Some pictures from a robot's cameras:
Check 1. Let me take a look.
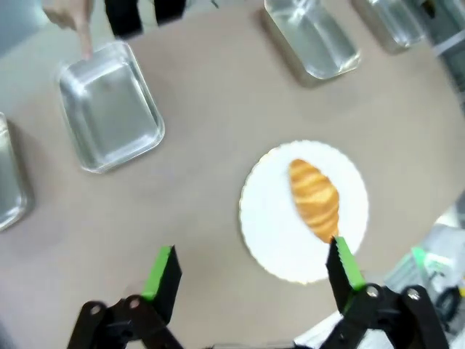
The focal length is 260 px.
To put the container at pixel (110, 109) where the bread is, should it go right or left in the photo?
Right.
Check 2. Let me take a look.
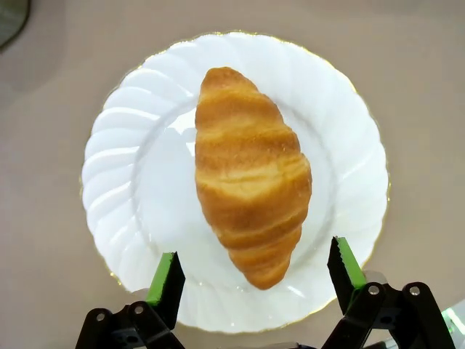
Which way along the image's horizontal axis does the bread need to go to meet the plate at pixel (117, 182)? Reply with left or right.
Left.
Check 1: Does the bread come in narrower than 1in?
No.
